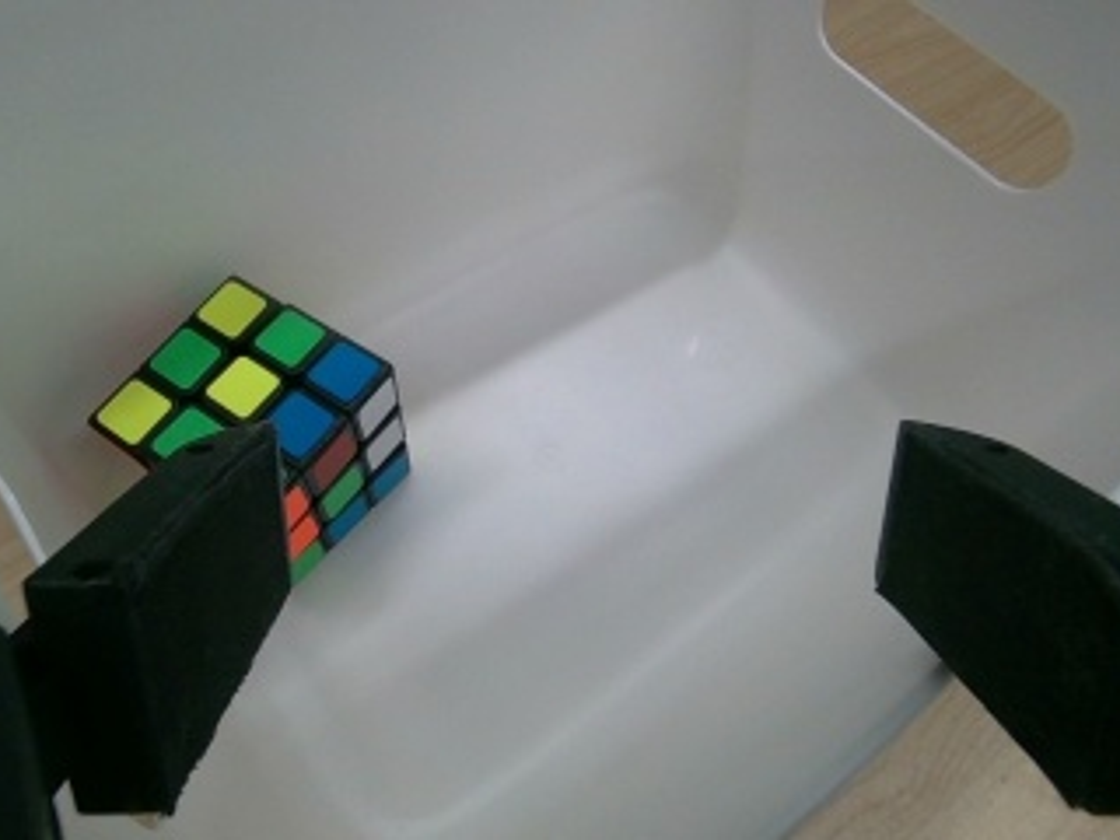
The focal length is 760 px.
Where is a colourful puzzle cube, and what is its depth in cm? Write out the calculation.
Pixel: (253, 362)
Opposite edges: (166, 339), (379, 499)
Size in the image = √((379 − 166)² + (499 − 339)²) = 266 px
True size ≈ 7.6 cm
Distance from the camera = focal length × true size / size in the image = 760 × 7.6 / 266 = 21.7 cm
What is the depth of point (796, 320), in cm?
28.5
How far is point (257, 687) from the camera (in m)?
0.221
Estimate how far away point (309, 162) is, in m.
0.210
